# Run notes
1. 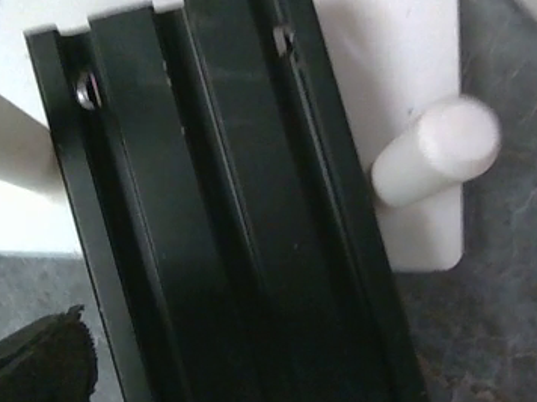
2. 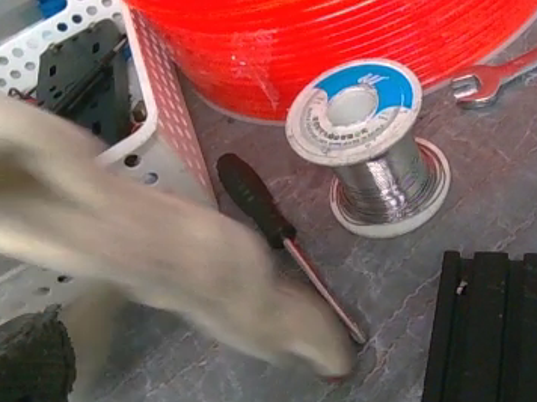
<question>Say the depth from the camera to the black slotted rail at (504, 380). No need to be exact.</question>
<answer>21 cm</answer>
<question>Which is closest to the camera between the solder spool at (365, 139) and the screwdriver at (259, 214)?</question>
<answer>the solder spool</answer>
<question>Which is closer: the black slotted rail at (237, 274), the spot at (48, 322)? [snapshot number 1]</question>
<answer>the spot at (48, 322)</answer>
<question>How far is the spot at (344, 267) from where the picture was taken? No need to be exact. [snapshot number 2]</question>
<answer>29 cm</answer>
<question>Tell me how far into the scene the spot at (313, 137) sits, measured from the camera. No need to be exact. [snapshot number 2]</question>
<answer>26 cm</answer>
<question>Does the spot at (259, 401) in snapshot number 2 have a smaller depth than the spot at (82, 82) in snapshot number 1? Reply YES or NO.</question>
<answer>NO</answer>
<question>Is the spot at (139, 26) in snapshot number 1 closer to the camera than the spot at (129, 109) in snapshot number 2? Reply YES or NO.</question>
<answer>YES</answer>
